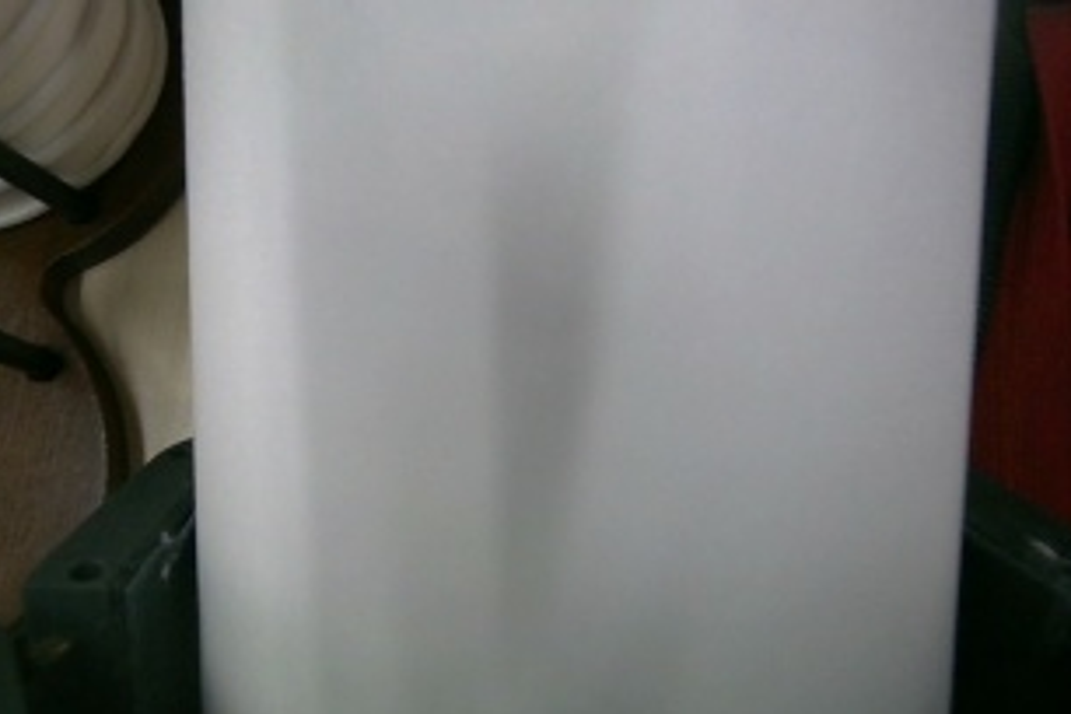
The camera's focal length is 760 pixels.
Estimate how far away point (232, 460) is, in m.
0.060
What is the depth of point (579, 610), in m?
0.052
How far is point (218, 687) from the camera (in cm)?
6.6
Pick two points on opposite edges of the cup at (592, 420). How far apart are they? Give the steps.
Actual span ≈ 6.2 cm
Edge pixels: (197, 420), (967, 420)
Apparent span = 967 - 197 = 770 px
